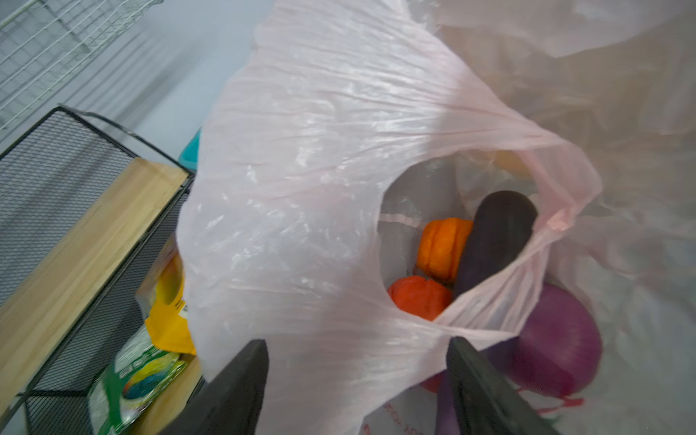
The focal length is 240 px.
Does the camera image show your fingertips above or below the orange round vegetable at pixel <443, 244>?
The fingertips appear below the orange round vegetable at pixel <443, 244> in the camera image.
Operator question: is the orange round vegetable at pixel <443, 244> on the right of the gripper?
Yes
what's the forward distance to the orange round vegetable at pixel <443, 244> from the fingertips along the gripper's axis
The orange round vegetable at pixel <443, 244>: 122 mm.
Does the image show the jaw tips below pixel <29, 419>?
No.
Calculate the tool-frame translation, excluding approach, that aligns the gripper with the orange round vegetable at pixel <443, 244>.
It's 84 mm to the right and 34 mm down in the gripper's frame.
